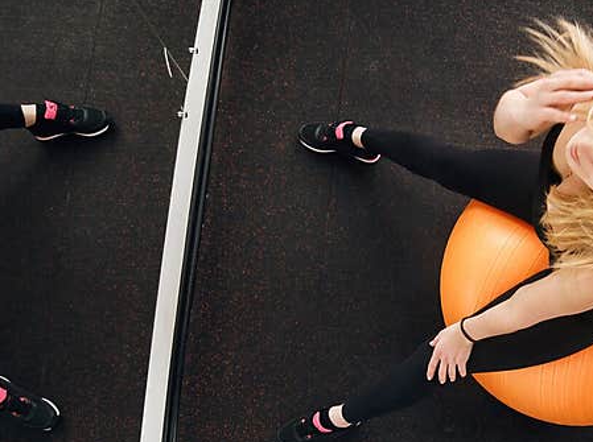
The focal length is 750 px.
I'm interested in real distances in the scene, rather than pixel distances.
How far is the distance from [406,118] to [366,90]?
162 mm

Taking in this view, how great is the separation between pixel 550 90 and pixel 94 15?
1667 mm

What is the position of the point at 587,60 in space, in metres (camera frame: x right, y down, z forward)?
(0.56, -0.31, 1.40)

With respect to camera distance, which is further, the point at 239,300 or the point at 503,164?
the point at 239,300

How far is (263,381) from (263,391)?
3 cm

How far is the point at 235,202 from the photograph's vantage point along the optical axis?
2.38 meters

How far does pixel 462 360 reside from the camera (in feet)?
5.32

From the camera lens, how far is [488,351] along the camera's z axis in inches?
63.5

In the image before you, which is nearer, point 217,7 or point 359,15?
point 217,7

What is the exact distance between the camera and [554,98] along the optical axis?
1383 mm

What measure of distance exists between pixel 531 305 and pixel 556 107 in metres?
0.39

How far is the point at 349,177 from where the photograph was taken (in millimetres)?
2359

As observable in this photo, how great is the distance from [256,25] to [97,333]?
3.66ft

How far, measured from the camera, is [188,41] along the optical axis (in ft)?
8.33

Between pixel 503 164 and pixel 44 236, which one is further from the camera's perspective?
pixel 44 236

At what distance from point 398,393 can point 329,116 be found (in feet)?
3.26

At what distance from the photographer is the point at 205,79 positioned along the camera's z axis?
78.8 inches

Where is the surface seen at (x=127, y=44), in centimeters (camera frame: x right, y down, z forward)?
(-53, -57, 253)

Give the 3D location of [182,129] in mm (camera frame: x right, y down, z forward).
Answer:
(-287, -235, 2003)

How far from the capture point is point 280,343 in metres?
2.24

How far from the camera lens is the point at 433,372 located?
168cm
